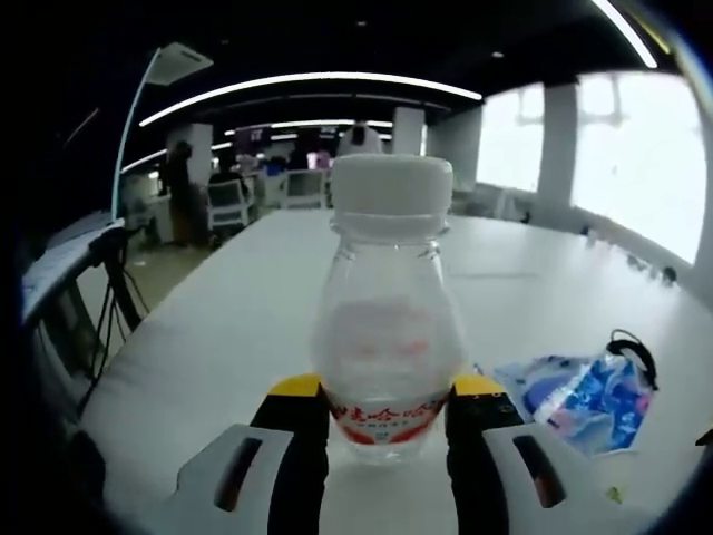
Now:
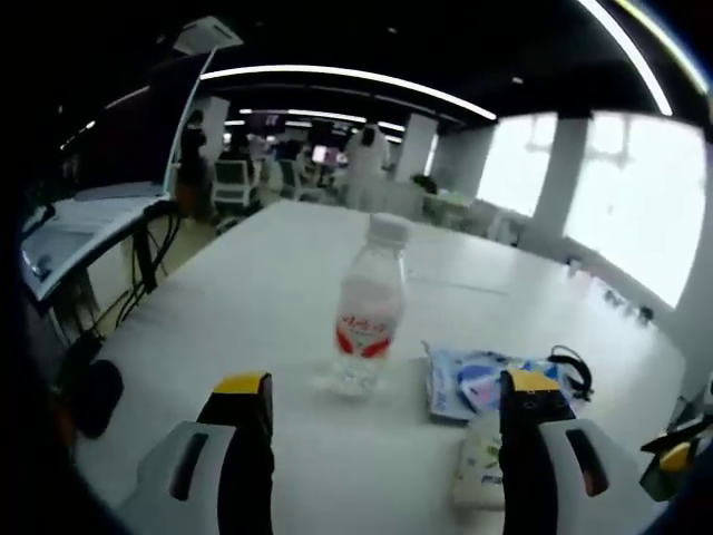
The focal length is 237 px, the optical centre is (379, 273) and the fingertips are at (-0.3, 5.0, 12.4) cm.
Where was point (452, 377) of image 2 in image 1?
[519, 405]
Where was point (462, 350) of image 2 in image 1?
[518, 362]
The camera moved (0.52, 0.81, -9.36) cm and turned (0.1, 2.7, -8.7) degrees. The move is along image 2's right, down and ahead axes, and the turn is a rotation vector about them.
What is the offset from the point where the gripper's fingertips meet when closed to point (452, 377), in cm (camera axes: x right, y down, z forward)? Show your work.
Match in image 1: (519, 405)
Lens distortion: too large to triangulate
Estimated depth ≈ 25.8 cm
Right of the camera ≈ 8.8 cm
Down from the camera ≈ 12.5 cm
From the fingertips = (right, down, depth) - fingertips = (8.8, 12.5, 25.8) - (-0.3, 5.0, 12.4) = (9.1, 7.5, 13.4) cm
Between the fingers? no
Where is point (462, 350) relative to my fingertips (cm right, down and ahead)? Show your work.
Match in image 1: (518, 362)
Lens distortion: too large to triangulate
Estimated depth ≈ 30.6 cm
Right of the camera ≈ 11.6 cm
Down from the camera ≈ 10.7 cm
From the fingertips = (right, down, depth) - fingertips = (11.6, 10.7, 30.6) - (-0.3, 5.0, 12.4) = (11.9, 5.7, 18.2) cm
Between the fingers? no
